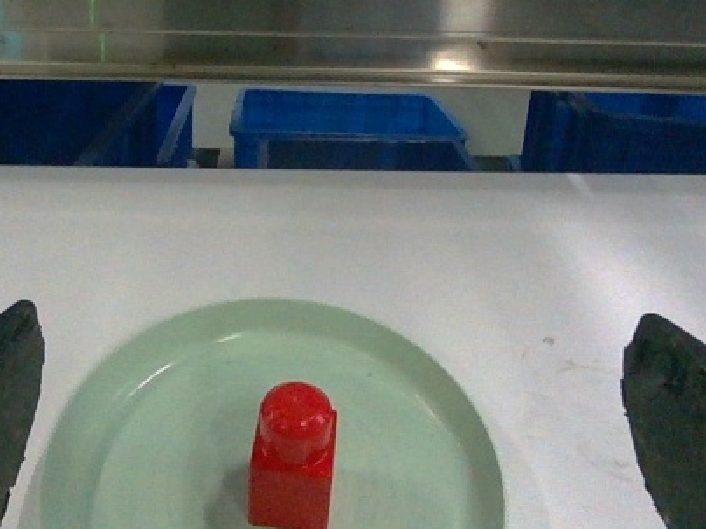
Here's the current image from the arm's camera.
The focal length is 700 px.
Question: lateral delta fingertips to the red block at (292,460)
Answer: left by 2 mm

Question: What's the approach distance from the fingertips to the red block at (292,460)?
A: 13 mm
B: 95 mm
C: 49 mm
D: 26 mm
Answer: B

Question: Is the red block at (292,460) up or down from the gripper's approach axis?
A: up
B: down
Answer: B

